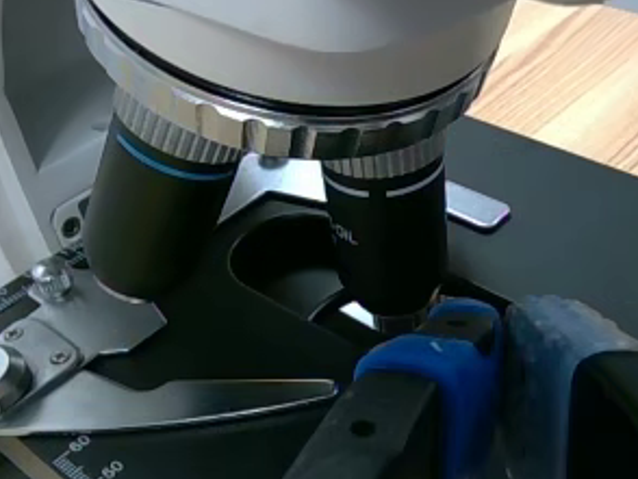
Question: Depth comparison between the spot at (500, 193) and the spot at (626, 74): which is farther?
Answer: The spot at (626, 74)

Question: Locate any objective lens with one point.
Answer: (389, 232)

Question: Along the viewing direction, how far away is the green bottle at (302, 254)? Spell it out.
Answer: Not in the image

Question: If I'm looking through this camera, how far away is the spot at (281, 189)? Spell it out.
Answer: Twenty-one centimetres

